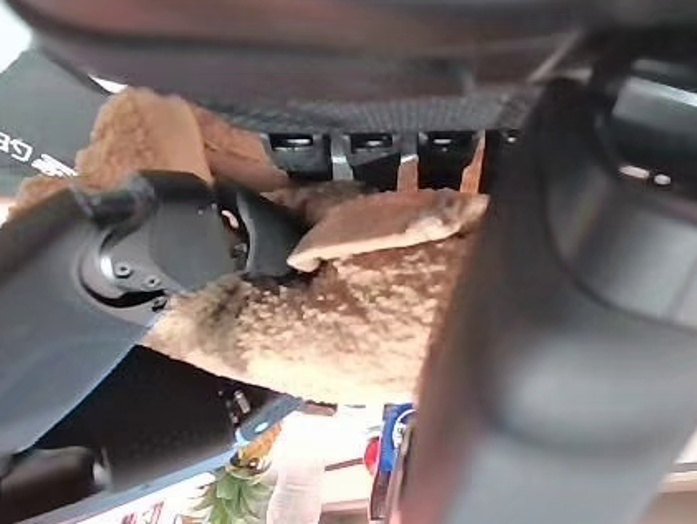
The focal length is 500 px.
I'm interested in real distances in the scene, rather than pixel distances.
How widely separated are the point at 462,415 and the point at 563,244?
0.03m

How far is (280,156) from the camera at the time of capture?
12.3cm

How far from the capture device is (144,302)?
0.14 m

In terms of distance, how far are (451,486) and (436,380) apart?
0.67 inches

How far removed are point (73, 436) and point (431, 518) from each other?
150 mm

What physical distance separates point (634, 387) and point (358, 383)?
79mm

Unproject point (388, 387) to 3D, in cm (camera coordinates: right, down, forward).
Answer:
(1.0, 3.2, 12.8)

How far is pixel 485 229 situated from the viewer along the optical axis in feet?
0.24

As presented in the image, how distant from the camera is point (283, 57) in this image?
0.06 metres

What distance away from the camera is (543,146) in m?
0.06

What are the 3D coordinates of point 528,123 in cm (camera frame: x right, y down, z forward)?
(2.4, -1.8, 6.4)

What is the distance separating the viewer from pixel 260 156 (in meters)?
0.16

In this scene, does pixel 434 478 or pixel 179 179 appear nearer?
pixel 434 478

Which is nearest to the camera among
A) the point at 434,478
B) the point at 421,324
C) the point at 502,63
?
the point at 502,63

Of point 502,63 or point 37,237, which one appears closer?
point 502,63

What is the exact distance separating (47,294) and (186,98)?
3.34 inches

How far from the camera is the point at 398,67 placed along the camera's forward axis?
6.2 centimetres

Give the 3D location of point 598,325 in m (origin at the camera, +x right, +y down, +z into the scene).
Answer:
(0.031, 0.008, 0.059)

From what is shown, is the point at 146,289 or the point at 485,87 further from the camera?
the point at 146,289

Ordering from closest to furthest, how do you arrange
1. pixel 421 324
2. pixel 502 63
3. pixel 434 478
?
pixel 502 63 < pixel 434 478 < pixel 421 324

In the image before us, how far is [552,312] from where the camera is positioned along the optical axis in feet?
0.20

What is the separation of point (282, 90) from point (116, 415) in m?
0.16

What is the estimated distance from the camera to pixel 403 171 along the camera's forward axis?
13.7 cm
